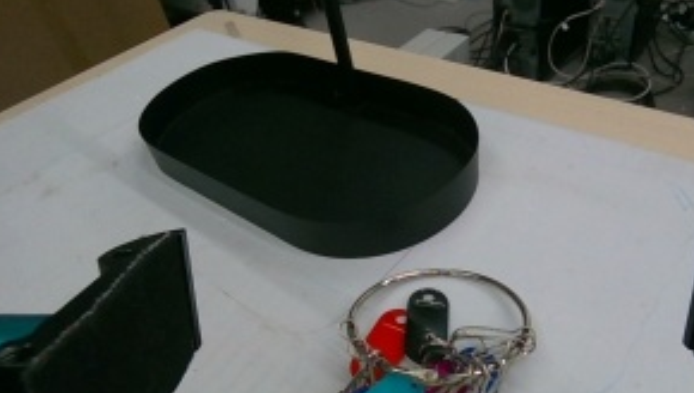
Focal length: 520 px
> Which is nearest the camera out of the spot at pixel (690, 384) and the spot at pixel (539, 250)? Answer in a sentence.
The spot at pixel (690, 384) is in front.
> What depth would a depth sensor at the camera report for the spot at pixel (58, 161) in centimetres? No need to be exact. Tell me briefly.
48 cm.
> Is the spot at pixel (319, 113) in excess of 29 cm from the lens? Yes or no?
Yes
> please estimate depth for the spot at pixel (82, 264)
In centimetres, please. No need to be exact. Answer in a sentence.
I'd estimate 36 cm.
